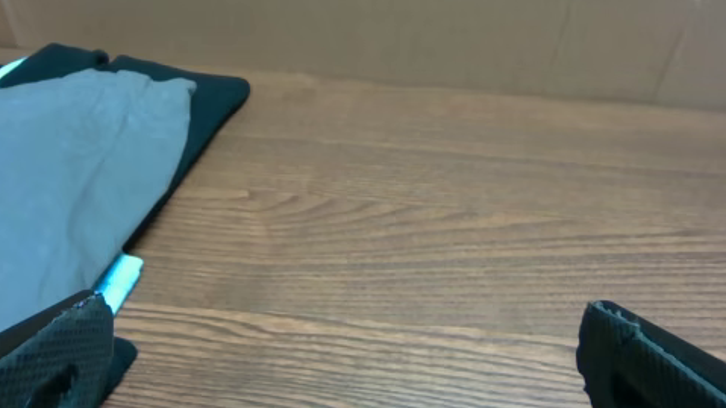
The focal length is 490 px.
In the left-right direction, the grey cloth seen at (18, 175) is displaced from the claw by 209 millimetres left.
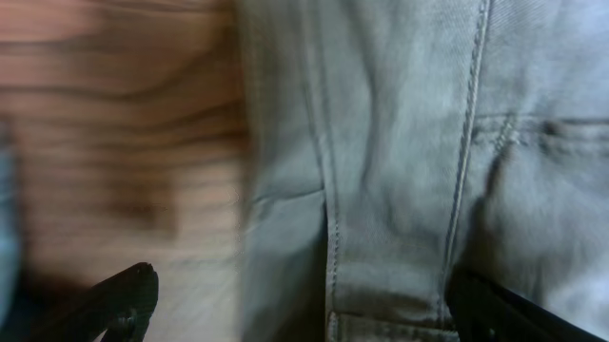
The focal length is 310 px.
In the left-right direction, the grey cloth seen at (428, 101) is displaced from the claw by 43 millimetres right.
